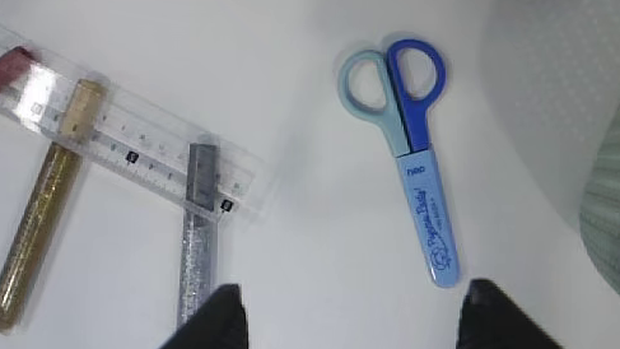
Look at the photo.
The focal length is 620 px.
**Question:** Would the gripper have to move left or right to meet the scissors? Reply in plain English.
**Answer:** Right, I think.

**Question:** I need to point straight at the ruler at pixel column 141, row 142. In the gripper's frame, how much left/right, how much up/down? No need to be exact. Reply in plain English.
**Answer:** Shift 97 millimetres left and 41 millimetres down.

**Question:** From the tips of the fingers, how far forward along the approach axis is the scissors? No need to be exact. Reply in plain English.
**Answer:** 186 millimetres along the approach axis.

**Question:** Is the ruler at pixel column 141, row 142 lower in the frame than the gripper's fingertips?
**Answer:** No.

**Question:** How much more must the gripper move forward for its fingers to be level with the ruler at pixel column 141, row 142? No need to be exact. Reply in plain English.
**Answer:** Still 185 millimetres.

